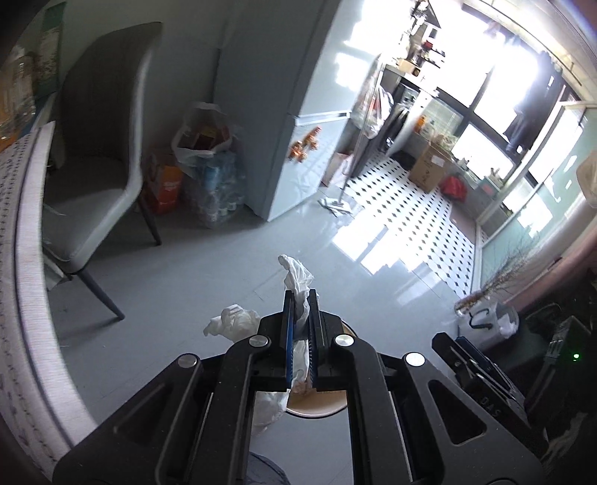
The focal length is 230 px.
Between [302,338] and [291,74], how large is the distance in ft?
2.713

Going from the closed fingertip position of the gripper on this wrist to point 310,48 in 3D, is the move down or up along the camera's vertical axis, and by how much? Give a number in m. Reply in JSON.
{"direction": "up", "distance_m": 0.656}

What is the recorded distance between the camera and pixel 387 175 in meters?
2.006

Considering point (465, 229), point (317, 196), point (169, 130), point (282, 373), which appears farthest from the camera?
point (465, 229)

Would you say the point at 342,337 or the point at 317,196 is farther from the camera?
the point at 317,196

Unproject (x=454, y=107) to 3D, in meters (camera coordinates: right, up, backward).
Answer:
(1.814, 1.526, -1.860)

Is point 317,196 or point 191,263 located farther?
point 317,196

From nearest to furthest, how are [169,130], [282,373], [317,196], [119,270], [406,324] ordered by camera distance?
[282,373], [119,270], [169,130], [406,324], [317,196]

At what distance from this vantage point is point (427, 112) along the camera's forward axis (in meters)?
2.125

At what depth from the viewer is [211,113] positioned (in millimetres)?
895

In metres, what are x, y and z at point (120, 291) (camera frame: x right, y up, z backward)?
(-0.726, -0.213, -0.713)

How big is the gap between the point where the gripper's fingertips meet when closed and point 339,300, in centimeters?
95.0

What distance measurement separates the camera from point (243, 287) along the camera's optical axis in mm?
926

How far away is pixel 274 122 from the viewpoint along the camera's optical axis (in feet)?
2.648

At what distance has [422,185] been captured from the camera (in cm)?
208.9

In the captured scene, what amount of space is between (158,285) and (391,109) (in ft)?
5.356

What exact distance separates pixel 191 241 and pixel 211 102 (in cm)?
70.4

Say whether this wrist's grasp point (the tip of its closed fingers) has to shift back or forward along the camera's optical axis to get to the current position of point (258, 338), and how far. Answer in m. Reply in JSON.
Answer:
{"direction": "back", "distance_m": 0.051}

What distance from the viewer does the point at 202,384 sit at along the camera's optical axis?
0.062 m

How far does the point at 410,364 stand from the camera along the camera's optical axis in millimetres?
62

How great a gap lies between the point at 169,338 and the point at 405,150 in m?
2.870

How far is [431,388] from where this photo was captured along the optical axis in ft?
0.174

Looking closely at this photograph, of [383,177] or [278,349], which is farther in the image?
[383,177]

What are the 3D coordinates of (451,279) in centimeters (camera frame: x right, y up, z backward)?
(110.9, -28.9, -136.9)

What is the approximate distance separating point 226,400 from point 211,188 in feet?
3.134

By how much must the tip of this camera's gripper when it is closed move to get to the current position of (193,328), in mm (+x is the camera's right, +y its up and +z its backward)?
(-393, -299, -621)

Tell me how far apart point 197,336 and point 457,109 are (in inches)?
122.17
